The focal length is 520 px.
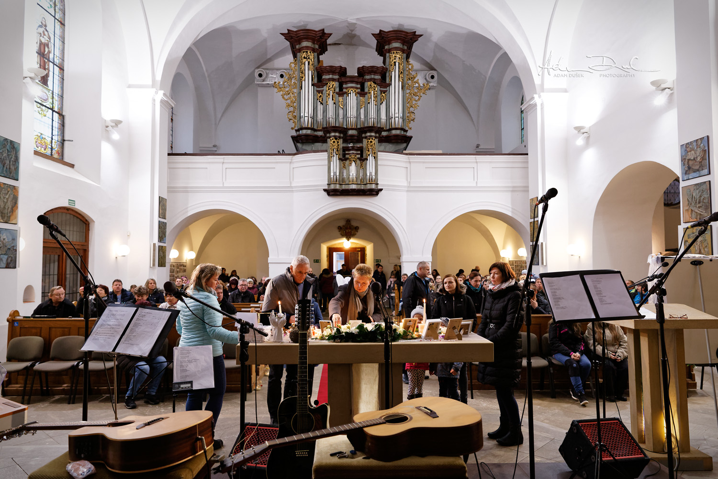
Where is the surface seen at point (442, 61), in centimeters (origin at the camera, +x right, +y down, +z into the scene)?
(255, -546, 1583)

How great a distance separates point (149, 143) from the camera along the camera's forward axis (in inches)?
447

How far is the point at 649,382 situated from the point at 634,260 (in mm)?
7591

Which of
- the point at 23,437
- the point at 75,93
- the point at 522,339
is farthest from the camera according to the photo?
the point at 75,93

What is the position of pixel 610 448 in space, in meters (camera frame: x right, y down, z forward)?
(1.69, 1.40, 3.46)

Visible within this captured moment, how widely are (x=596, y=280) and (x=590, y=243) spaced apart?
8.01 metres

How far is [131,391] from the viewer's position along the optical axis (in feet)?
18.5

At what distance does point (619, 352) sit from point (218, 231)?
14.1m

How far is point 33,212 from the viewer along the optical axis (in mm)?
8188

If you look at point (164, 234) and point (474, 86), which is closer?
point (164, 234)

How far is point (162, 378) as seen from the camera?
235 inches

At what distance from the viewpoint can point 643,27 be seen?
8.62m

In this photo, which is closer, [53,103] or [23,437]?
[23,437]

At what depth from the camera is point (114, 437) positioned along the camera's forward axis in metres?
2.51

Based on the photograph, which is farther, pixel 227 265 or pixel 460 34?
pixel 227 265

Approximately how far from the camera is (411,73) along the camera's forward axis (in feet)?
44.4

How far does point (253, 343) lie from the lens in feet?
12.0

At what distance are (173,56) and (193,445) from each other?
10859mm

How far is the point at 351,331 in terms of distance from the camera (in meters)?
3.69

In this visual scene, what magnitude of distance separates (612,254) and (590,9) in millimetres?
4910

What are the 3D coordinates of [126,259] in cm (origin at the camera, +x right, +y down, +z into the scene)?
(-500, 44, 1106)

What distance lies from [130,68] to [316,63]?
4.59 meters

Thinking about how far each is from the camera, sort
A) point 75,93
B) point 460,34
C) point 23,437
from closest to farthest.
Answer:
point 23,437 < point 75,93 < point 460,34
